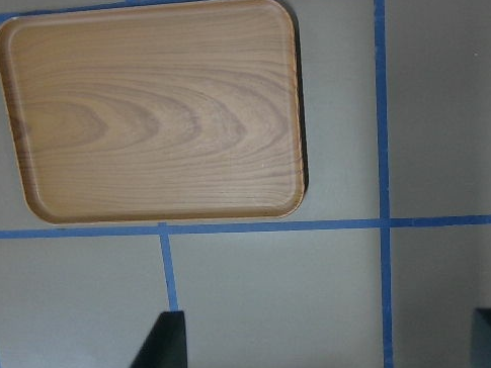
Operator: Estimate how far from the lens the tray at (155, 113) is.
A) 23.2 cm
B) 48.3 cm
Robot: B)
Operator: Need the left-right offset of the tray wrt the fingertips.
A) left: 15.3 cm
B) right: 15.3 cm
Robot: A)
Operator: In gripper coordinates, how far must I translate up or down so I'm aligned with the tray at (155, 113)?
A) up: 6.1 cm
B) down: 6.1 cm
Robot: A)
